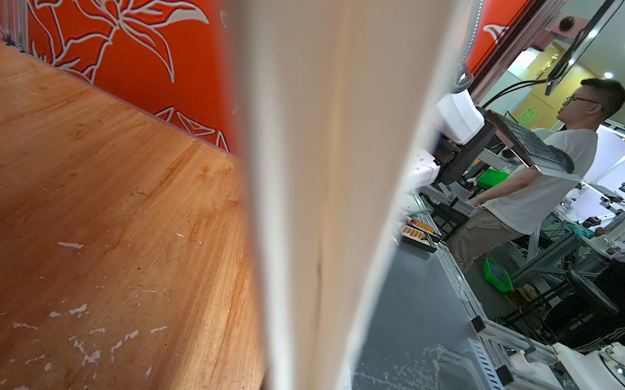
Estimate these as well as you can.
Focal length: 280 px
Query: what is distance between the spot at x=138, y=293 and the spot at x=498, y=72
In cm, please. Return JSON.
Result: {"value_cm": 81.3}
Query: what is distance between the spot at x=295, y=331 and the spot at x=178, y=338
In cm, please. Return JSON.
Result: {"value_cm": 26.5}
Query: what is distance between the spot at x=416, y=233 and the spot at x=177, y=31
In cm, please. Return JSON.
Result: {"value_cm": 82.4}
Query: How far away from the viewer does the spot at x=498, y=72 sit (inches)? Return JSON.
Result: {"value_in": 26.0}
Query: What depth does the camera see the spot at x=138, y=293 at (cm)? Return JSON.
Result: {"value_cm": 34.2}
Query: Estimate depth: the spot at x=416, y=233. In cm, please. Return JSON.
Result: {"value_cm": 86.9}
